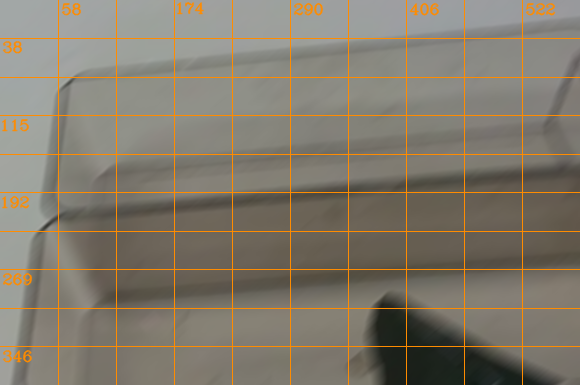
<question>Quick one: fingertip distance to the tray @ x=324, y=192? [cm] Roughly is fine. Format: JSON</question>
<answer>{"result_cm": 10}</answer>
